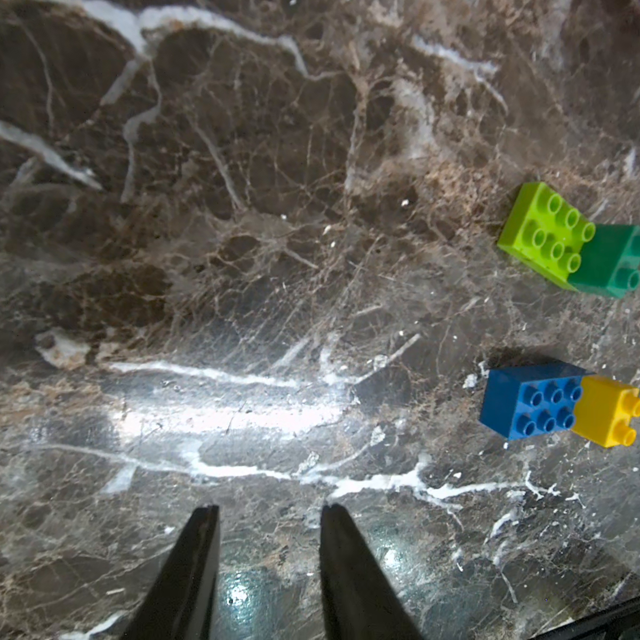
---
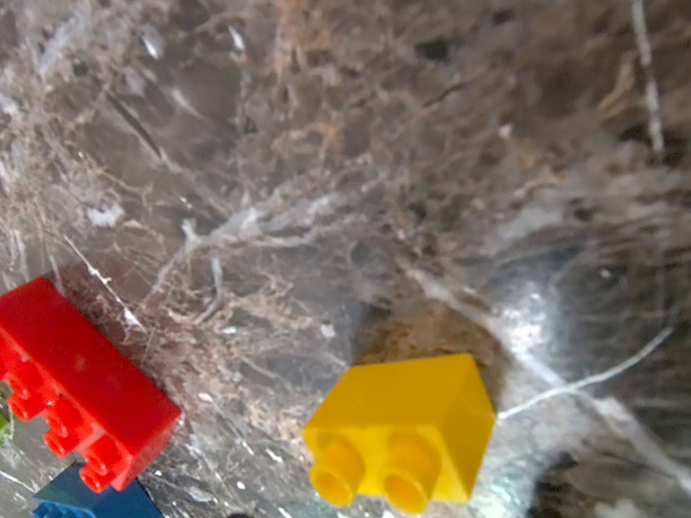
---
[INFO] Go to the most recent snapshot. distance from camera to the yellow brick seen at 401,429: 0.08m
